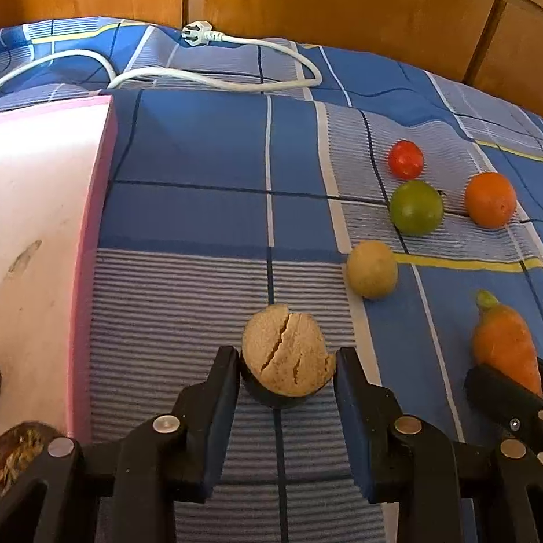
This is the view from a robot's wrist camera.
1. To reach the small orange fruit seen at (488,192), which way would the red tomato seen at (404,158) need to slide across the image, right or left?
Right
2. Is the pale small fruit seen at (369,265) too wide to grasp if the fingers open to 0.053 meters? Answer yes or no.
No
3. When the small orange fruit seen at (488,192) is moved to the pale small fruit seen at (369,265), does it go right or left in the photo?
Left
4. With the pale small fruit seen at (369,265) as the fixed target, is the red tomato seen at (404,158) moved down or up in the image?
Down
